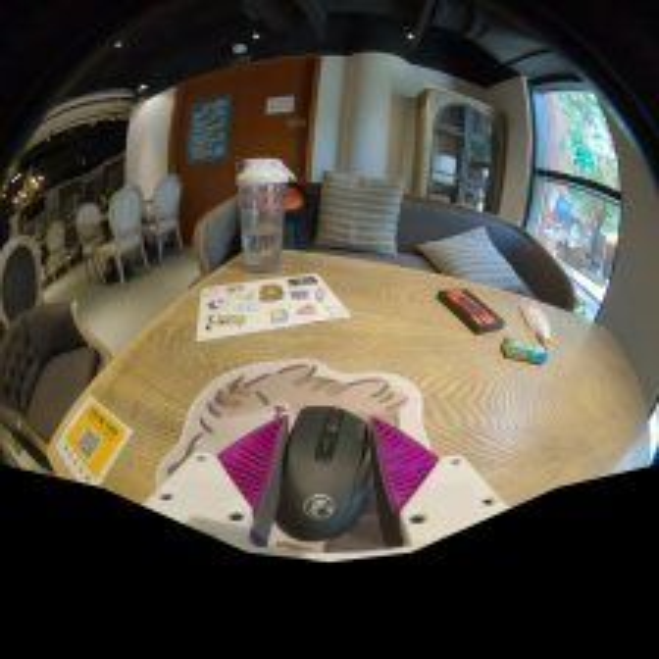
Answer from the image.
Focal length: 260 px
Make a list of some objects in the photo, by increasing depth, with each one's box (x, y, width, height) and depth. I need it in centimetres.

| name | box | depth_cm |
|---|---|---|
| brown and white mousepad | [156, 359, 274, 191] | 24.3 |
| green battery | [500, 338, 47, 27] | 30.5 |
| white sticker sheet | [197, 274, 153, 67] | 37.5 |
| clear plastic bottle | [235, 159, 59, 115] | 38.2 |
| black and red box | [438, 288, 68, 44] | 41.4 |
| dark leather sofa | [194, 182, 380, 130] | 107.4 |
| striped pillow | [418, 227, 112, 67] | 112.0 |
| striped pillow | [315, 171, 91, 82] | 121.4 |
| glass door cabinet | [415, 88, 88, 124] | 171.8 |
| white chair | [144, 174, 38, 88] | 233.8 |

